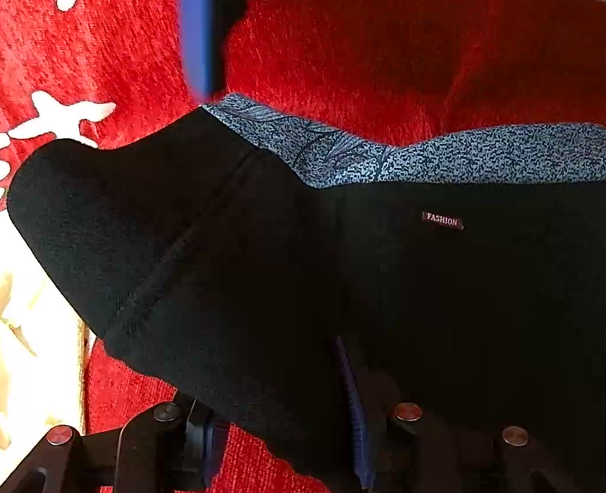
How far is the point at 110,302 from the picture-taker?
0.248 feet

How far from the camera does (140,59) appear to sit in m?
0.25

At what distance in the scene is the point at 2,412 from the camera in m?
0.15

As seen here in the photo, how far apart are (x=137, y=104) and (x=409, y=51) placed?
0.24m

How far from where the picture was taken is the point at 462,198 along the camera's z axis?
0.547 ft

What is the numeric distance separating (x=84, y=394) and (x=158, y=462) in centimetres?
14.4

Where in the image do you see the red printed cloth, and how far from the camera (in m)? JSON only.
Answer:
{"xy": [401, 45], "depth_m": 0.220}

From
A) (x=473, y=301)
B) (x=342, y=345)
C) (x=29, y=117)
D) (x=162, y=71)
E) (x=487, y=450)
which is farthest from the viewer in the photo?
(x=29, y=117)

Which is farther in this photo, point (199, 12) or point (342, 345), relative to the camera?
point (342, 345)

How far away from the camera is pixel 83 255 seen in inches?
2.93

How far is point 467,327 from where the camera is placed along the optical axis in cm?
13.7

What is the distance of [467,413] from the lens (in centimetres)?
11.7

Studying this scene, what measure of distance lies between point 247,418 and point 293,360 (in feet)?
0.07

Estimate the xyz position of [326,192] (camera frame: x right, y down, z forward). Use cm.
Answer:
(1.1, -2.7, 17.7)

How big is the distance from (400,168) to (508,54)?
0.13 meters

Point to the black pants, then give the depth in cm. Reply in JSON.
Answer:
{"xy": [489, 296], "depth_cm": 14.2}

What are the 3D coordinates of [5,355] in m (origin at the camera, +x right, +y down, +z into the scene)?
(-0.204, 0.075, 0.177)

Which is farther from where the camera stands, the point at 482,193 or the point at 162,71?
the point at 162,71

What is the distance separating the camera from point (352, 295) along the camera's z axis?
147 mm
